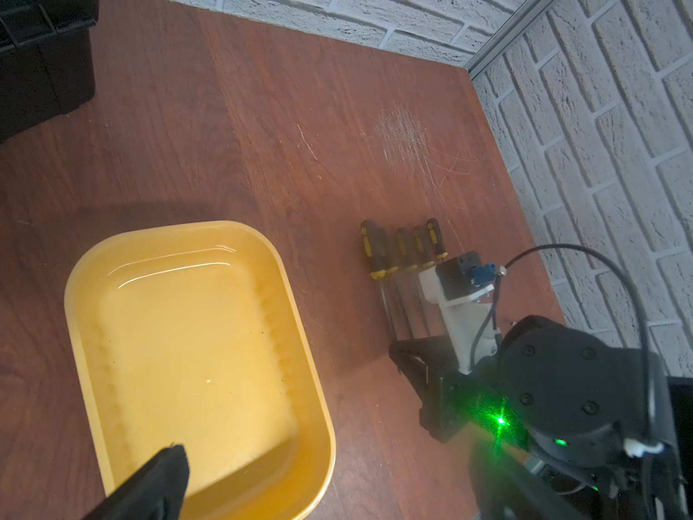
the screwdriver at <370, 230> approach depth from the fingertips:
36.3cm
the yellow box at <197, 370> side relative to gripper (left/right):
left
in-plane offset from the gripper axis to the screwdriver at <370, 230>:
right 5.6cm, down 5.0cm
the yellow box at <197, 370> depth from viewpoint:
29.6cm
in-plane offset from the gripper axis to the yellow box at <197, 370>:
left 12.9cm, down 11.7cm
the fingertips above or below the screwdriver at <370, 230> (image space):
below
